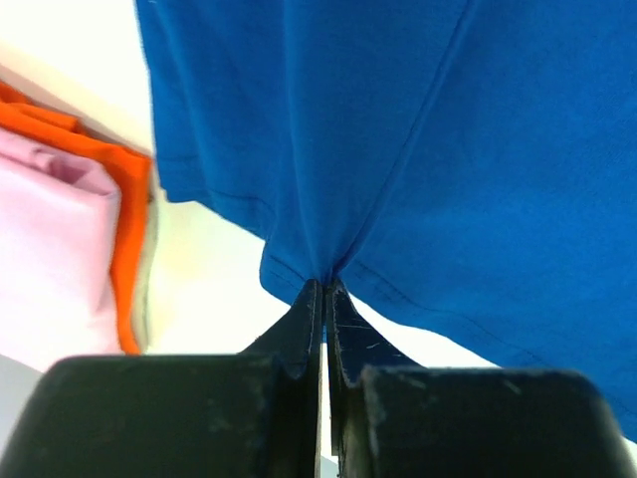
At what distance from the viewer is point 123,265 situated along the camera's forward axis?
9.00 inches

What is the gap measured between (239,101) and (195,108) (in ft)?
0.06

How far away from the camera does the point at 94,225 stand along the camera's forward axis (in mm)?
180

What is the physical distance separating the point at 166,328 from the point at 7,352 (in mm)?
125

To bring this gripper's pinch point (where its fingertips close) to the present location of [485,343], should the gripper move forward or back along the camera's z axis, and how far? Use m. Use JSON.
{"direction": "forward", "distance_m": 0.041}

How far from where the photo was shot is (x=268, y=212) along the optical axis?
0.601 ft

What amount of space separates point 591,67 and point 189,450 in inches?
5.20

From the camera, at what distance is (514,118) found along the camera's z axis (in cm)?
12.3

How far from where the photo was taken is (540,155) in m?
0.13

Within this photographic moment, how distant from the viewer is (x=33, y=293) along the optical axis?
226 mm

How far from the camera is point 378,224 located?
0.16 m

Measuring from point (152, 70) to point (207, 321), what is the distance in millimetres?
191

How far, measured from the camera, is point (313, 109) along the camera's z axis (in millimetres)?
133

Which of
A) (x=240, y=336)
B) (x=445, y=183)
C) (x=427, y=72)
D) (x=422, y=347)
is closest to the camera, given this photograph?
(x=427, y=72)

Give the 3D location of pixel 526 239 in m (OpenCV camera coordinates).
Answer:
(0.077, 0.000, 0.147)

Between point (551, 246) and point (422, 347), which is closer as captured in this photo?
point (551, 246)

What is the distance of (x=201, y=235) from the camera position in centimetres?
23.2

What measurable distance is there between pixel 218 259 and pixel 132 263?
0.165ft

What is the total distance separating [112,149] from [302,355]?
17.2cm

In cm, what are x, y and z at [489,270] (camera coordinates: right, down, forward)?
(6.9, 1.3, 16.1)

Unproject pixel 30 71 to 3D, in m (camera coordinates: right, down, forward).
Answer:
(-0.150, -0.086, 0.197)

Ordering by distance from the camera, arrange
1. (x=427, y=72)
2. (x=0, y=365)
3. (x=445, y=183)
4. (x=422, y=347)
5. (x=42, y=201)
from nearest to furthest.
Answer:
(x=427, y=72) → (x=445, y=183) → (x=42, y=201) → (x=422, y=347) → (x=0, y=365)

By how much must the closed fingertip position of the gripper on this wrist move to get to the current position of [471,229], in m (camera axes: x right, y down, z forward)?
(0.057, -0.023, 0.002)

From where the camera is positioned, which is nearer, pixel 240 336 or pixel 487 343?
pixel 487 343

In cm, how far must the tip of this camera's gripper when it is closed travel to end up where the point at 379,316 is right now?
7.8

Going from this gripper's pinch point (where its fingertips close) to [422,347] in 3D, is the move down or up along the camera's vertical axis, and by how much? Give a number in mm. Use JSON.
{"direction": "down", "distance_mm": 42}
